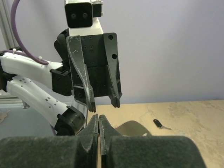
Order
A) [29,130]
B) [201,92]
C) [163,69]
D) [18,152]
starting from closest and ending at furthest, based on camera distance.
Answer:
[18,152], [29,130], [163,69], [201,92]

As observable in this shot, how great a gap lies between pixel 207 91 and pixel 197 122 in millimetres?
252

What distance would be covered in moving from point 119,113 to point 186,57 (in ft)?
1.33

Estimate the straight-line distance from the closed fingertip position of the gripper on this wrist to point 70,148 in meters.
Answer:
0.12

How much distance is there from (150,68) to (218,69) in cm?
34.0

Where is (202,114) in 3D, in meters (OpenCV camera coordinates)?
(0.400, 0.135, 0.699)

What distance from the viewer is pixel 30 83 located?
1.504 feet

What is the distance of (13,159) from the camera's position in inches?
1.16

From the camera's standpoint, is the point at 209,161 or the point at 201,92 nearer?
the point at 209,161

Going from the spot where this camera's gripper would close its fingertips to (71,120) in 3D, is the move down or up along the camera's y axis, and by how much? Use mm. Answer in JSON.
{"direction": "down", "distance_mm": 69}

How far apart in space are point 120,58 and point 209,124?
0.46 m

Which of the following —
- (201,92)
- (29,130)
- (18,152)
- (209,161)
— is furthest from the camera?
(201,92)

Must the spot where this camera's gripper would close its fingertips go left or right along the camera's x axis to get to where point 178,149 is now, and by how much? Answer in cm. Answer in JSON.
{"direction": "right", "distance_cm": 2.7}

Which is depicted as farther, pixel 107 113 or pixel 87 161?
pixel 107 113

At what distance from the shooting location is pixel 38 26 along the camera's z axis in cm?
61.7

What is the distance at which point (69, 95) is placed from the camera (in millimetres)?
372

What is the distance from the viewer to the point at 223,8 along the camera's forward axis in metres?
0.65

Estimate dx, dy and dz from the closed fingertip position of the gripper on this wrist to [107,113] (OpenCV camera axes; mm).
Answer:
(-7, 97, 555)

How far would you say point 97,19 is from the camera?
10.23 inches

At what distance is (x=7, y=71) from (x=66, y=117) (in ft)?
0.70

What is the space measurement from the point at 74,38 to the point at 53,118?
293mm

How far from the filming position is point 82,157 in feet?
0.14

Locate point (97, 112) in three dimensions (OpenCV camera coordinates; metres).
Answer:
(-0.069, 0.133, 0.703)

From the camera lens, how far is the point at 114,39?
0.776 ft

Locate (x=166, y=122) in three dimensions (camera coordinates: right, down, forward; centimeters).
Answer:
(22.5, 16.0, 64.3)

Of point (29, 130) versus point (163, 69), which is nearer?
point (29, 130)

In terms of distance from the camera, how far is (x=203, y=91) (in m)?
0.82
